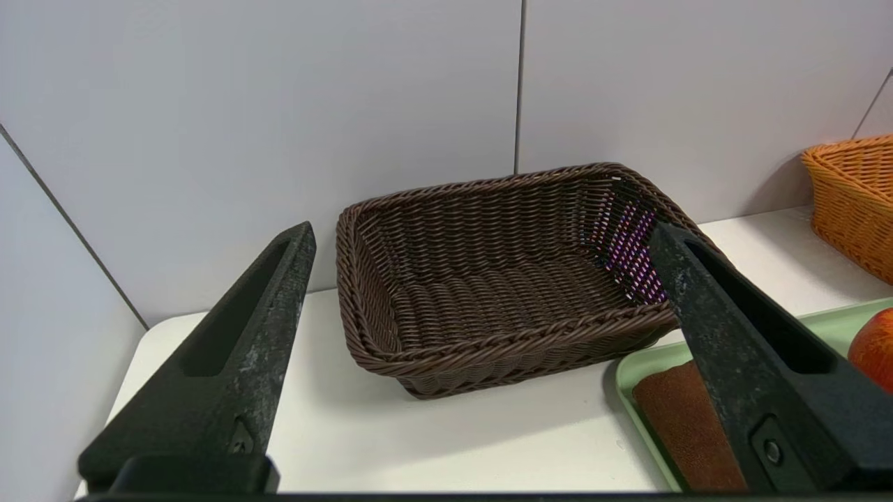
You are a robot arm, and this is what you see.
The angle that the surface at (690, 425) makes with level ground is 47°.
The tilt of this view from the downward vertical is 51°.
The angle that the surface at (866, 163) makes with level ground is 71°.
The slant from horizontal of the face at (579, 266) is 3°.
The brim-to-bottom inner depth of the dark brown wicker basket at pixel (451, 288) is 95 mm.
